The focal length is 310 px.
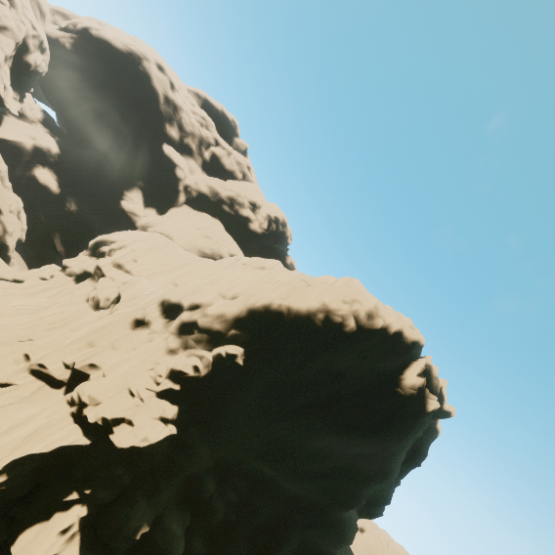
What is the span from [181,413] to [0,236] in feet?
168

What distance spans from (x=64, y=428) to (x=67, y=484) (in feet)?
8.36

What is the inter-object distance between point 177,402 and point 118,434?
12.1ft

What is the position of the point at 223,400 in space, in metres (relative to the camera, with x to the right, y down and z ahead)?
(-3.42, 7.83, 20.51)

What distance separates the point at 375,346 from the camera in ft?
77.7

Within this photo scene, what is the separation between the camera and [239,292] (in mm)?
23464

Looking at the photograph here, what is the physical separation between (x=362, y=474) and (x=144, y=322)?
2115 centimetres

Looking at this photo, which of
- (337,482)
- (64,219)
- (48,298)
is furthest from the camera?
(64,219)

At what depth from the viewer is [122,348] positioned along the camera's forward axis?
23.1m

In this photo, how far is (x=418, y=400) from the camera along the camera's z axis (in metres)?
22.6

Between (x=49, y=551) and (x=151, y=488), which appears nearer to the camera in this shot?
(x=49, y=551)

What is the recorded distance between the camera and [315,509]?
25.9m

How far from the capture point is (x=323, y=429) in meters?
22.0

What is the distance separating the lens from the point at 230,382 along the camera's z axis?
2028 centimetres

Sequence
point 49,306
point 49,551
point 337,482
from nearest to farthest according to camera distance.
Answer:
point 49,551 → point 337,482 → point 49,306

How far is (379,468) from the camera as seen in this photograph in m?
25.3

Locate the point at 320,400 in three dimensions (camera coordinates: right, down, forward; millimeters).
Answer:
(2987, 8400, 21729)

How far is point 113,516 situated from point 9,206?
57.7 meters

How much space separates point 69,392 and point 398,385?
68.7 feet

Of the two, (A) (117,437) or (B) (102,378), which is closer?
(A) (117,437)

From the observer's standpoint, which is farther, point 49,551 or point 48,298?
point 48,298

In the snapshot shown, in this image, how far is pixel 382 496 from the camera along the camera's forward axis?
3641 cm

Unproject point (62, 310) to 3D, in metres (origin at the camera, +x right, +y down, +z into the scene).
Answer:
(-18.18, 2.72, 27.38)
